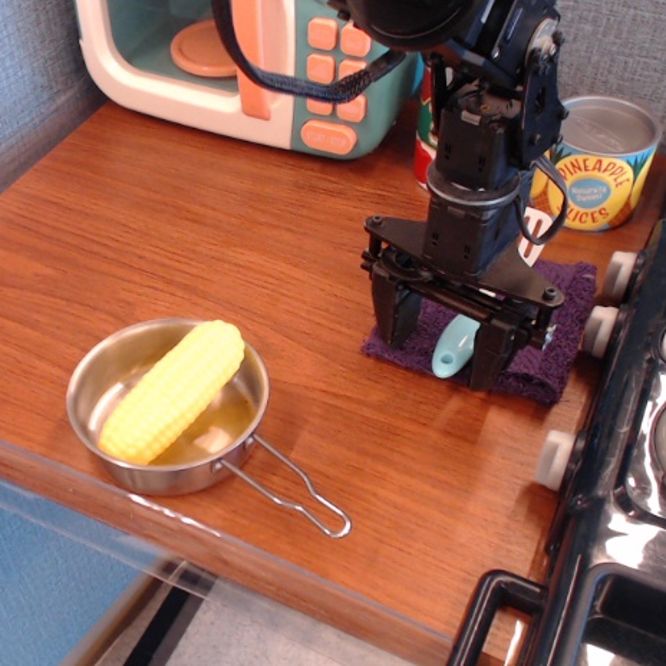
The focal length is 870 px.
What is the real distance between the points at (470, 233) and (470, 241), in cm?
0.4
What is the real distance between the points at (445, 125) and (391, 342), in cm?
13.1
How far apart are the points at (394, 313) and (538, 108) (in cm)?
12.8
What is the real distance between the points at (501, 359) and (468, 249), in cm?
5.7
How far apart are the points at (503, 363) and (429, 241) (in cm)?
6.8
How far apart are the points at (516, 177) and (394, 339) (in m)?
0.112
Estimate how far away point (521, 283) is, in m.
0.396
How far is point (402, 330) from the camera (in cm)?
45.9
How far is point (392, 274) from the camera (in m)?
0.427
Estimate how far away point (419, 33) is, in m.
0.268
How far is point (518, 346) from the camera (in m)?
0.430
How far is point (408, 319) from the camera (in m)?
0.458
